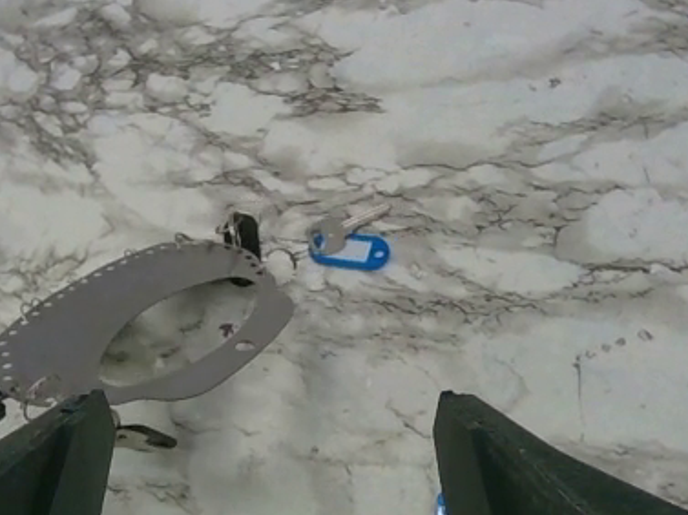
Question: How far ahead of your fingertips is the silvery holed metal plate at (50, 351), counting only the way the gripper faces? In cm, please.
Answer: About 12.2 cm.

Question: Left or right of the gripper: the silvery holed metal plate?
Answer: I'd say left.

